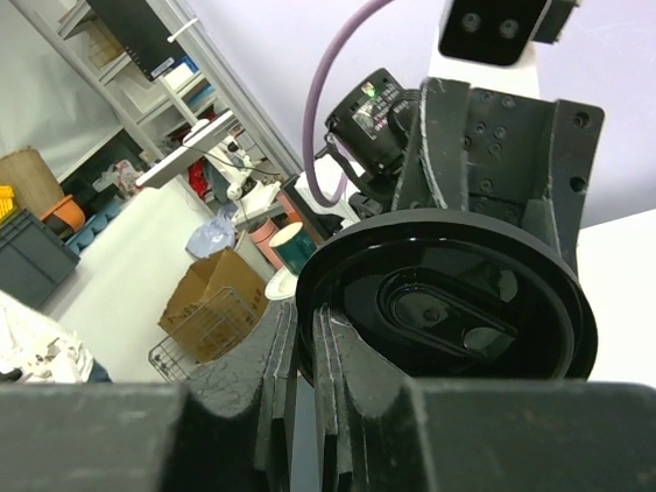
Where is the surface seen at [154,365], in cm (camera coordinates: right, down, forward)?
(-94.1, 64.7, 244.5)

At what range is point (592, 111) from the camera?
0.679 ft

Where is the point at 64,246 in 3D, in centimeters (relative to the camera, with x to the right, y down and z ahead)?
(-144.0, 0.3, 243.4)

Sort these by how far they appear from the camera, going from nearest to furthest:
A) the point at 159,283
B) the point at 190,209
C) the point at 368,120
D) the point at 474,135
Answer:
the point at 474,135 → the point at 368,120 → the point at 159,283 → the point at 190,209

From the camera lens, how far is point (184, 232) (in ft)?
10.868

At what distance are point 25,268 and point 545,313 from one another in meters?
2.663

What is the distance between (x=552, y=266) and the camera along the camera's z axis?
127 mm

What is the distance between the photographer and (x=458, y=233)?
0.405 feet

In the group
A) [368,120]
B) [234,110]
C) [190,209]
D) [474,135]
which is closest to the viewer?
[474,135]

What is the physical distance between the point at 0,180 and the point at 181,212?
1190mm

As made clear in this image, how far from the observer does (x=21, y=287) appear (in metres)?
2.232

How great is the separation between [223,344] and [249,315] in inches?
9.10

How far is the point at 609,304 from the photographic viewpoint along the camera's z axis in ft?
1.869

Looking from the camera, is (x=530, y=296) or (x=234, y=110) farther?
(x=234, y=110)

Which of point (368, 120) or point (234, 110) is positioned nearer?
point (368, 120)

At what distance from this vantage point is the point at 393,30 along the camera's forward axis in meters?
0.596

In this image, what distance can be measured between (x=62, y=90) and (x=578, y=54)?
3465 mm

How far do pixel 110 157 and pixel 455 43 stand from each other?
3.591 metres

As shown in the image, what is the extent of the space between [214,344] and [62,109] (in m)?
2.000

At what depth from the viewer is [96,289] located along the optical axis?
2556mm

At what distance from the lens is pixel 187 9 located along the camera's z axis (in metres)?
0.643

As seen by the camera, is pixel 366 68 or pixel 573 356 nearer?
pixel 573 356

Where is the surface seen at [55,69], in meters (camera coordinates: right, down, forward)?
(-1.922, -1.245, 3.110)
